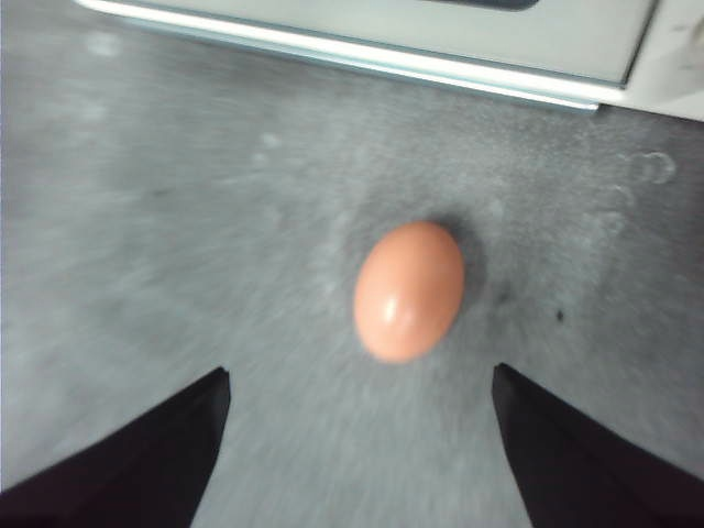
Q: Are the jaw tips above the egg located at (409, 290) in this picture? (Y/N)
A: N
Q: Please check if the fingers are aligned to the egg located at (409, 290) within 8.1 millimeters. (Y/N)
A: N
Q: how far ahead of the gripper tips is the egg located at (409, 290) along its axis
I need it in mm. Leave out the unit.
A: 71
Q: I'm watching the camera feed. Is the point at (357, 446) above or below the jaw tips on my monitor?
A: below
